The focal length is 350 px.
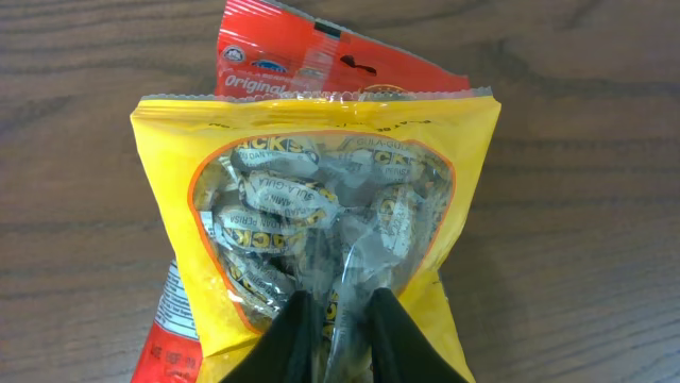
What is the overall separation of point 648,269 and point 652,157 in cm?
5.4

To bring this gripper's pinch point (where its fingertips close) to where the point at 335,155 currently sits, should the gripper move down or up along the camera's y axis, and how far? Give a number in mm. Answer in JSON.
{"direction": "up", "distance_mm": 45}

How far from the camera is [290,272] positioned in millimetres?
99

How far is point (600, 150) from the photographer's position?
0.165 m

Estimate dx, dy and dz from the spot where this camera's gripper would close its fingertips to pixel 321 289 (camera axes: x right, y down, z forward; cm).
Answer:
(-0.4, -0.7, 0.1)

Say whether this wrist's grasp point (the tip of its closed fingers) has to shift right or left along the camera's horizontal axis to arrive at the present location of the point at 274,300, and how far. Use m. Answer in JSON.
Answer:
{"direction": "left", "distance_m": 0.018}

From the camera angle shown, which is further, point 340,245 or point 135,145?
point 135,145

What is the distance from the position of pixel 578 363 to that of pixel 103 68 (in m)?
0.266

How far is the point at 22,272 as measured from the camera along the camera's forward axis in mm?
160

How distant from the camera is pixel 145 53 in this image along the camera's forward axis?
0.167 meters

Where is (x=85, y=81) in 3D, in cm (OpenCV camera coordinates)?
(-12.2, -5.3, 16.6)

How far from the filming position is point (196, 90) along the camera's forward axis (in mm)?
166

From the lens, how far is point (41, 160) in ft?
0.537

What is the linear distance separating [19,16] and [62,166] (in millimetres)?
77

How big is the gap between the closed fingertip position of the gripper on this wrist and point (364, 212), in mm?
30

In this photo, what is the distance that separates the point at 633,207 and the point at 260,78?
0.187 metres

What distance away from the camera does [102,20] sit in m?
0.168

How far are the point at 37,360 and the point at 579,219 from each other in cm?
26.2

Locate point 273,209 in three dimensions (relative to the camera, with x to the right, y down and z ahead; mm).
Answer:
(-18, 6, 99)

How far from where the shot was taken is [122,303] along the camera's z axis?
0.160m

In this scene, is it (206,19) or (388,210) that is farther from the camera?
(206,19)

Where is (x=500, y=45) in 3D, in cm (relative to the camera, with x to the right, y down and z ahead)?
(8.1, -7.1, 16.8)

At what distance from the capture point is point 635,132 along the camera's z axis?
0.166 m

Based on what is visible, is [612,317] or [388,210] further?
[612,317]
